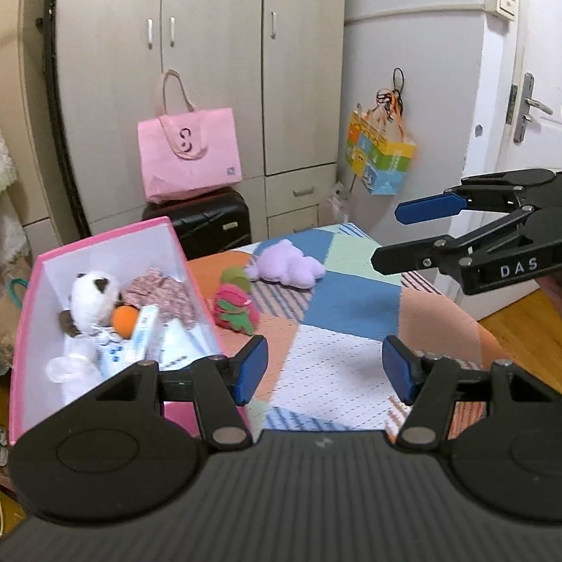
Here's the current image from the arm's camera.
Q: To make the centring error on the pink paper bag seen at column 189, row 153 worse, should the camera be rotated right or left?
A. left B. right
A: B
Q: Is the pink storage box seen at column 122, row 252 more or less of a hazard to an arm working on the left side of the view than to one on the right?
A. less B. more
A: B
